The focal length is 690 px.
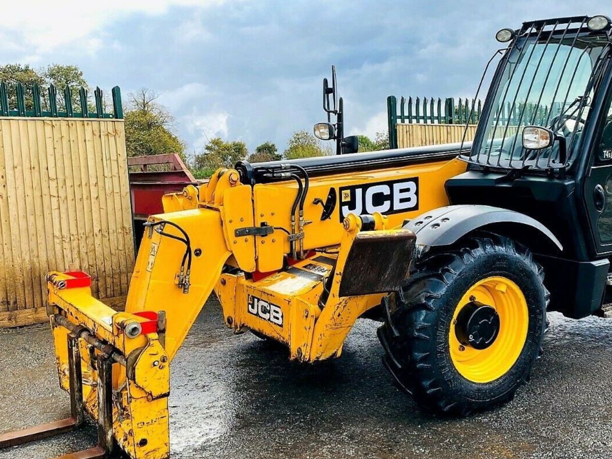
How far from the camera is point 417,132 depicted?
10.8 m

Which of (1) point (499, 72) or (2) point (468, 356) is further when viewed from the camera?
(1) point (499, 72)

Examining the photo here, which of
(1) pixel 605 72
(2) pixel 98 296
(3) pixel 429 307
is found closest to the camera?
(3) pixel 429 307

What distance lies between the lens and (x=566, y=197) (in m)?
4.74

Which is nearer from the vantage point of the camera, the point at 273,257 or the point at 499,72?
the point at 273,257

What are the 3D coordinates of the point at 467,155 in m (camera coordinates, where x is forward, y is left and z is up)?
(5.51, -1.30, 0.59)

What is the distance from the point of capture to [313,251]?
4.82 metres

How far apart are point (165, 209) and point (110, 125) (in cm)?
310

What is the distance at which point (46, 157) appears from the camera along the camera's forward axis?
7.37 meters

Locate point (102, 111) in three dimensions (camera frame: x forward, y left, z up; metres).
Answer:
(7.70, 2.28, 1.33)

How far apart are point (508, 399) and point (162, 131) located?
1727 cm

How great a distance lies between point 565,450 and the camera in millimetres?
3854

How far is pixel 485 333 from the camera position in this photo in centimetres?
435

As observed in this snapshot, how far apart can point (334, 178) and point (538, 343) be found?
5.81ft

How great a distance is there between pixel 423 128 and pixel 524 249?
6526mm

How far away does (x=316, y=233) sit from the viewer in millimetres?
4794

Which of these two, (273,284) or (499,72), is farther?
(499,72)

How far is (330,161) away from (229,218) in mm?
981

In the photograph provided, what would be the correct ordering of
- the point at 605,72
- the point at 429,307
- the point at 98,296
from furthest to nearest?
the point at 98,296, the point at 605,72, the point at 429,307

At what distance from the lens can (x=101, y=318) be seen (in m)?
3.81

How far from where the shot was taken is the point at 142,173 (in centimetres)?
923

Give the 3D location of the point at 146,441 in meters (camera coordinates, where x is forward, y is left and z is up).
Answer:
(3.56, 0.84, -1.11)

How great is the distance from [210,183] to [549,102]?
254 cm
